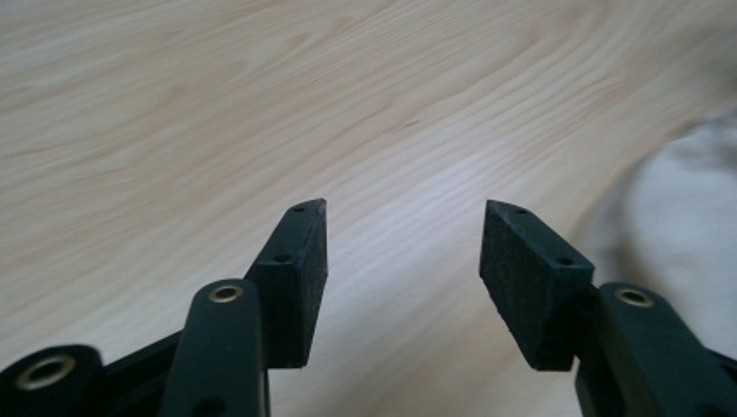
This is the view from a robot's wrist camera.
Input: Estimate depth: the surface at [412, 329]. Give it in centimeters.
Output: about 15.0 cm
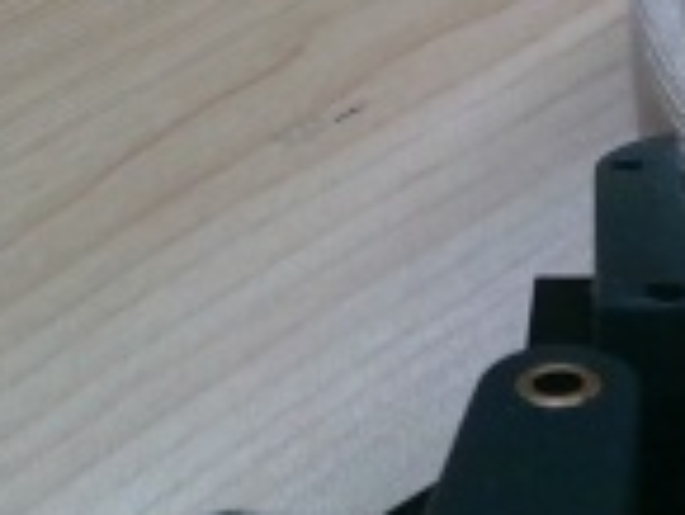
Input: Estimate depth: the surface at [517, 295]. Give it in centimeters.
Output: about 17.9 cm
